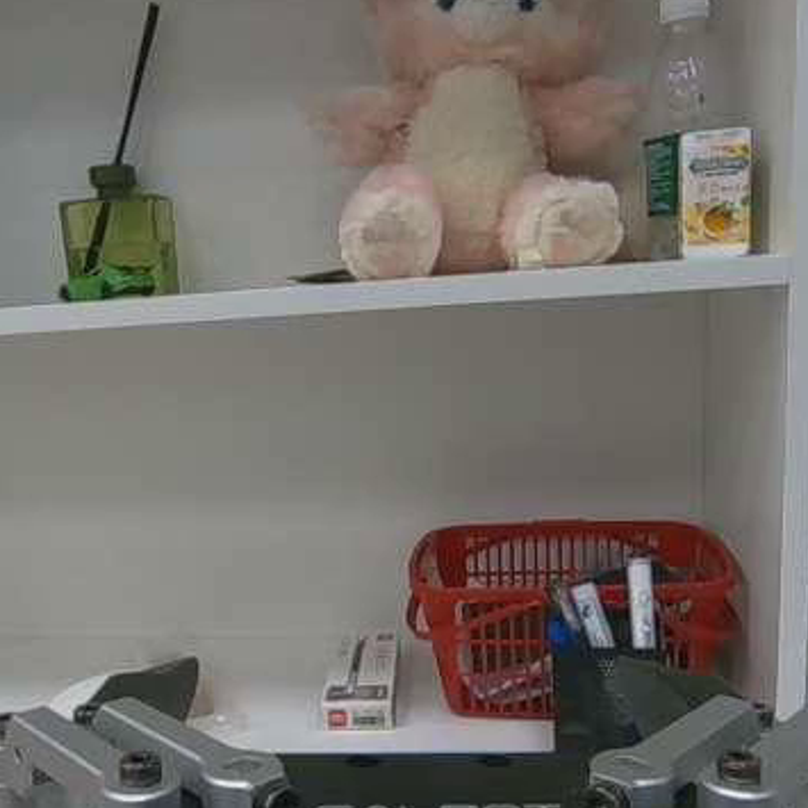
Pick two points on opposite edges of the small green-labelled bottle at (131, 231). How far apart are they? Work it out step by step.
Actual size ≈ 10.0 cm
Endpoints: (62, 233), (174, 230)
Apparent size = √((174 - 62)² + (233 - 230)²) = 112 px
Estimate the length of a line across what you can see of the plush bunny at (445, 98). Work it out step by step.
Actual size ≈ 21.2 cm
Endpoints: (330, 107), (622, 85)
Apparent size = √((622 - 330)² + (107 - 85)²) = 293 px
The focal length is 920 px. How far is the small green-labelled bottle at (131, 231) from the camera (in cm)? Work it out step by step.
Distance from the camera = focal length × actual size / apparent size = 920 × 10.0 / 112 = 82.1 cm
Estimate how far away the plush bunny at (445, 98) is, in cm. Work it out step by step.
Distance from the camera = focal length × actual size / apparent size = 920 × 21.2 / 293 = 66.6 cm
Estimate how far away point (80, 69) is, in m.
0.830
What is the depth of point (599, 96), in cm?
68.2
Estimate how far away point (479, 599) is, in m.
0.675
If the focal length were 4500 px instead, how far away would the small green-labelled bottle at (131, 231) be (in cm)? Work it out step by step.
Distance from the camera = focal length × actual size / apparent size = 4500 × 10.0 / 112 = 401.8 cm
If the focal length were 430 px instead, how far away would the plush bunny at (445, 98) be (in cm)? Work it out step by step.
Distance from the camera = focal length × actual size / apparent size = 430 × 21.2 / 293 = 31.1 cm
